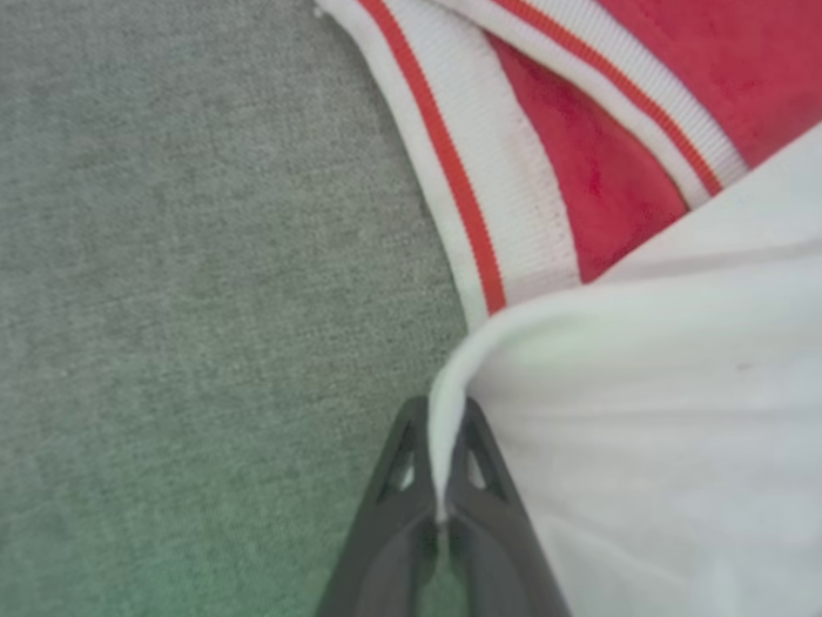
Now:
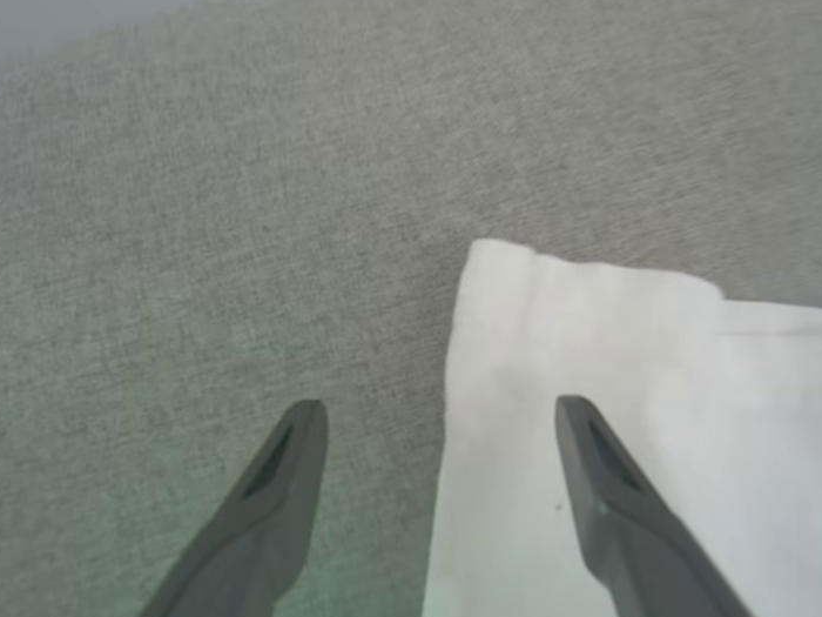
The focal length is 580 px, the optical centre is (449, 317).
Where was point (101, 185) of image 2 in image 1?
out of view
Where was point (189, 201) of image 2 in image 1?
out of view
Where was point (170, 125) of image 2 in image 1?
out of view
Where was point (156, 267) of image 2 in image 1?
out of view
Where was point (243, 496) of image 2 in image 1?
on the gripper
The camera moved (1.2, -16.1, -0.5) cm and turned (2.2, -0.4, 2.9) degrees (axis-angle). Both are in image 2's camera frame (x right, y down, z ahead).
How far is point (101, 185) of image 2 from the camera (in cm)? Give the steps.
Same point in image 1: out of view, so can't triangulate
Estimated depth ≈ 15.8 cm
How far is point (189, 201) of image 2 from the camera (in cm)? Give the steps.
Same point in image 1: out of view, so can't triangulate
Estimated depth ≈ 15.7 cm
